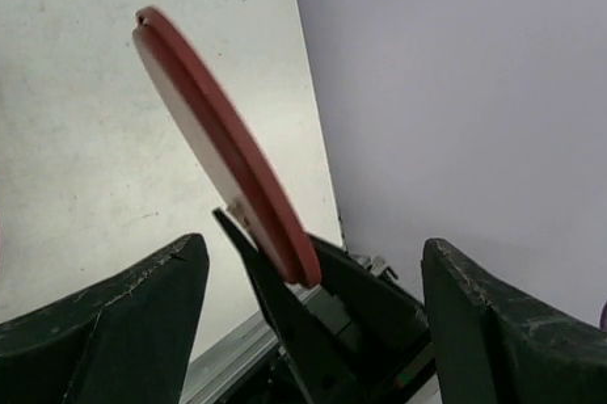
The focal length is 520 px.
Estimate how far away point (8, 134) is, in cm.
37.2
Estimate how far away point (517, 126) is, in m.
0.691
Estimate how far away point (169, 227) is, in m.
0.500
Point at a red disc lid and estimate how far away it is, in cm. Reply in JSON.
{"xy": [211, 125], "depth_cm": 17.2}
